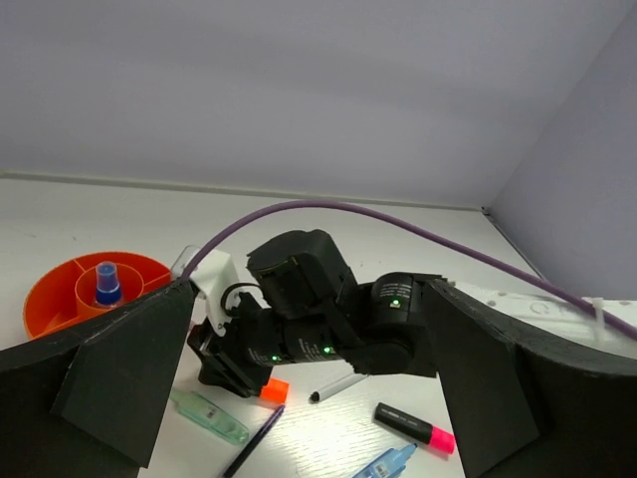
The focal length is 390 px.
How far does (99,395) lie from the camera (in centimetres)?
8.9

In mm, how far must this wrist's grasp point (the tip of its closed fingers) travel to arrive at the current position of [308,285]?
150

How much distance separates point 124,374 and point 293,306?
216 millimetres

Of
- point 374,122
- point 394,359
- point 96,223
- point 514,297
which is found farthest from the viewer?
point 374,122

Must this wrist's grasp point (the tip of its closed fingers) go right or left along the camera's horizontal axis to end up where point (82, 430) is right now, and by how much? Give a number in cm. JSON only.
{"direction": "left", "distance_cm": 4.6}

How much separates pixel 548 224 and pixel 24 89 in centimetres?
106.7

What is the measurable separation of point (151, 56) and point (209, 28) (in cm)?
9.9

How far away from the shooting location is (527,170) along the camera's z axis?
0.985 m

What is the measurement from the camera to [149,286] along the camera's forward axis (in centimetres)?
42.0

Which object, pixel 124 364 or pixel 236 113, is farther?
pixel 236 113

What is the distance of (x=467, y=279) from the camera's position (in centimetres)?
78.3

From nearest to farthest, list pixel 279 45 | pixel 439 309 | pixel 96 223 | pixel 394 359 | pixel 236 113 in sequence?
pixel 439 309
pixel 394 359
pixel 96 223
pixel 279 45
pixel 236 113

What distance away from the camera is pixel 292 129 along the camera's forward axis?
0.751 m

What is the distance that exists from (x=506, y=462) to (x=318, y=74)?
70.3cm

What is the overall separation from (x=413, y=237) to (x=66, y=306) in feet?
2.081

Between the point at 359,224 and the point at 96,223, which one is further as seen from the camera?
the point at 359,224

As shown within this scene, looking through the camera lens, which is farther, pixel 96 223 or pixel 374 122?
pixel 374 122

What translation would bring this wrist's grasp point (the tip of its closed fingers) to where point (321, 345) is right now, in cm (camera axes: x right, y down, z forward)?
(0.6, 6.7, 17.6)

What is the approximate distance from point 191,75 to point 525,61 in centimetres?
65.8

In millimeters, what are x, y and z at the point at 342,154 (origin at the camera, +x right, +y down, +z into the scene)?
(46, -191, 826)

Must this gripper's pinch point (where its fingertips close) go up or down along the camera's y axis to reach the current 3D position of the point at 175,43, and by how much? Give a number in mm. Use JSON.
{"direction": "up", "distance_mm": 326}

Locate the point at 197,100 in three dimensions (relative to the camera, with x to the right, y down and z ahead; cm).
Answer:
(-21.2, -24.7, 66.2)

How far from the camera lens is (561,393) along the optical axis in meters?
0.065

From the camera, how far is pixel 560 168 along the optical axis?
901mm

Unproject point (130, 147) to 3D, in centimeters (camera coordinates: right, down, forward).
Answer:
(-33.7, -17.2, 68.5)

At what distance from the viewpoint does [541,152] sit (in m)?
0.944

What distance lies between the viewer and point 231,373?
1.273 ft
